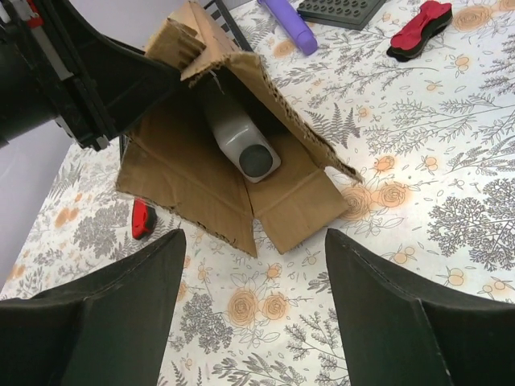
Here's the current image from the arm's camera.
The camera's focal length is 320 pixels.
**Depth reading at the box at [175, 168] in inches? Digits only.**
11.2

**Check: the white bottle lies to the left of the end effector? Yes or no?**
yes

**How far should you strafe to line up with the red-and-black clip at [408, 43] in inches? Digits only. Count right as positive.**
+7.1

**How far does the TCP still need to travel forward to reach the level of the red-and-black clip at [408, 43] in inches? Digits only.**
11.9

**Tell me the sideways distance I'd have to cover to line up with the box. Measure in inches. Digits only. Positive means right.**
-2.9

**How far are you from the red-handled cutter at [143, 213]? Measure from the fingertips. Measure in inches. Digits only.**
15.1

